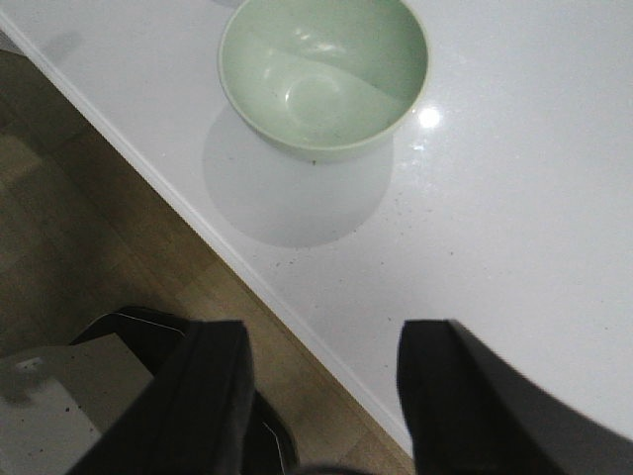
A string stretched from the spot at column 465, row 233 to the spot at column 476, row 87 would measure 11.8 cm.
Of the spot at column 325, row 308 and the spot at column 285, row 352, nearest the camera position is the spot at column 325, row 308.
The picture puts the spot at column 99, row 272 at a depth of 123.6 cm.
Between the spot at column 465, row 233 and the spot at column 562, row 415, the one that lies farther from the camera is the spot at column 465, row 233.
